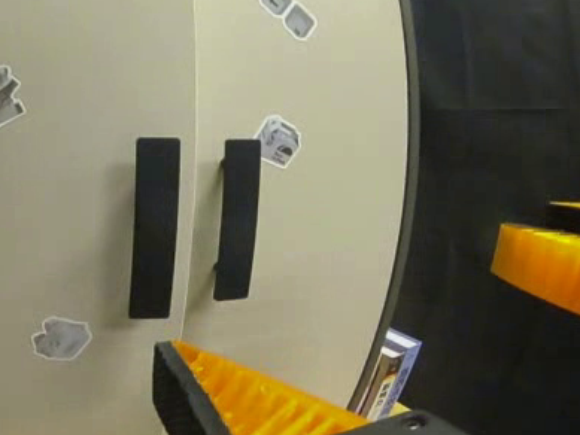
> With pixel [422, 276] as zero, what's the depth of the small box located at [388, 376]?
-49.8 cm.
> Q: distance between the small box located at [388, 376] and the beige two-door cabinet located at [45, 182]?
61.0 cm.
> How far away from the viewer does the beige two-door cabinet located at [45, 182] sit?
28.4 cm.
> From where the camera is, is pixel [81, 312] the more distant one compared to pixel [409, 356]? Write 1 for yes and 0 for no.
0
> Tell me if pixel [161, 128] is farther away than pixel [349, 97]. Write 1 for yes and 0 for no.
0
